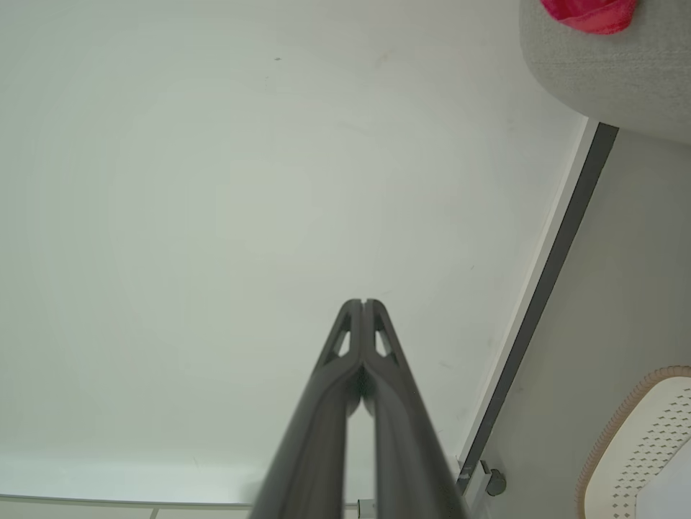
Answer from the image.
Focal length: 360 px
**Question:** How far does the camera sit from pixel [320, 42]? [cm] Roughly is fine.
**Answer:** 55

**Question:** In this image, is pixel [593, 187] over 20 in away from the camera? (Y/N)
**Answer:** Y

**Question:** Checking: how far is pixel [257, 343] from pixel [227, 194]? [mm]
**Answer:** 341

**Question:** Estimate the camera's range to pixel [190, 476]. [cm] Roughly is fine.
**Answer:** 103

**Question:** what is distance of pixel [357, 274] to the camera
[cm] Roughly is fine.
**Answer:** 72

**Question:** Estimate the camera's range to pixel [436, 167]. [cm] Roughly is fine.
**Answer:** 63

